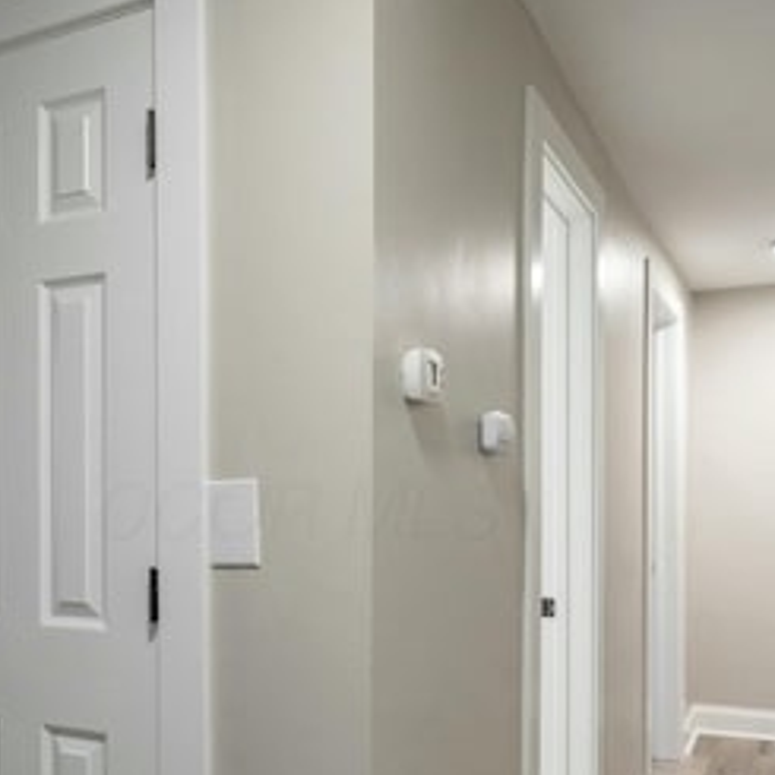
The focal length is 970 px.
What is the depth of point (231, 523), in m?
1.61
